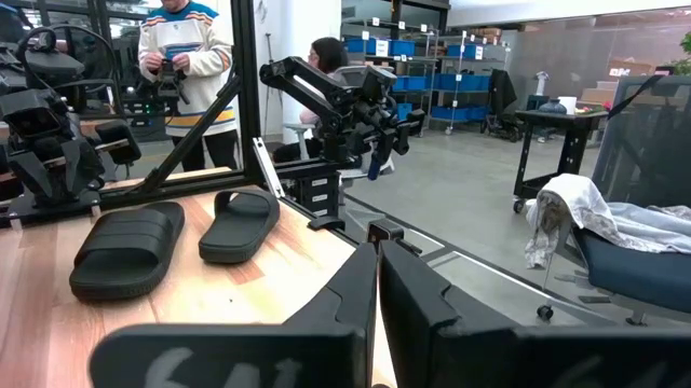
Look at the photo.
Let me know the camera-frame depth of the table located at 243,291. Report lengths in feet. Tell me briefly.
1.4 feet or so.
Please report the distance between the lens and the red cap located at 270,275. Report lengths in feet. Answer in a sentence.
No red cap in view, so I can't say.
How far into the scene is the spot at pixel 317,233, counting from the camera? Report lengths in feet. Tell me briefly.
About 1.9 feet from the camera.
